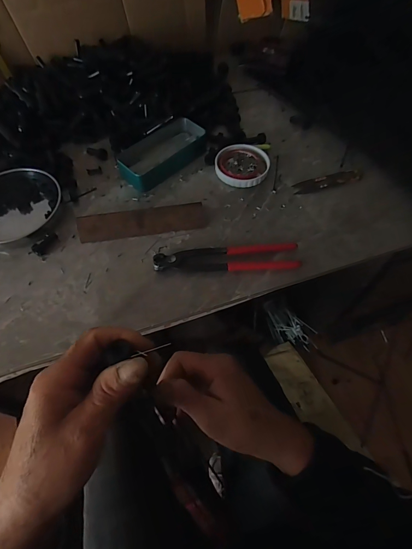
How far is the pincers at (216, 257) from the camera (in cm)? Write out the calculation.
Edge pixels: (154, 269), (299, 261)
True size ≈ 19.9 cm
Size in the image = √((299 − 154)² + (269 − 261)²) = 145 px
Focal length ≈ 320 px
Distance from the camera = focal length × true size / size in the image = 320 × 19.9 / 145 = 43.9 cm
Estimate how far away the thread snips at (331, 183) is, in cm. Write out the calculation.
Edge pixels: (293, 190), (361, 173)
True size ≈ 11.3 cm
Size in the image = √((361 − 293)² + (190 − 173)²) = 70 px
Distance from the camera = focal length × true size / size in the image = 320 × 11.3 / 70 = 51.7 cm
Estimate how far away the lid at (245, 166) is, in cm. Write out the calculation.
Edge pixels: (214, 166), (270, 166)
True size ≈ 9.3 cm
Size in the image = 270 − 214 = 56 px
Distance from the camera = focal length × true size / size in the image = 320 × 9.3 / 56 = 53.1 cm
